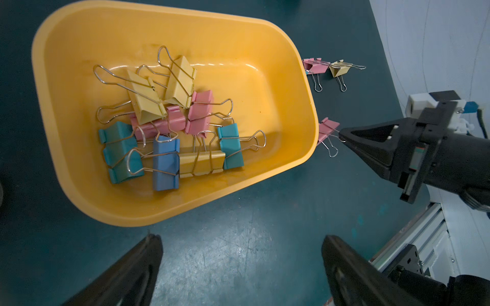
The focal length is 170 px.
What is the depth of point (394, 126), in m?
0.210
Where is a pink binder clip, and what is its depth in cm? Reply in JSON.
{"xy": [324, 126], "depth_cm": 28.2}
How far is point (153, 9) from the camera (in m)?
0.146
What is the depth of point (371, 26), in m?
0.458
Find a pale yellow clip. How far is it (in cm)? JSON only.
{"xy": [150, 111], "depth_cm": 16.4}
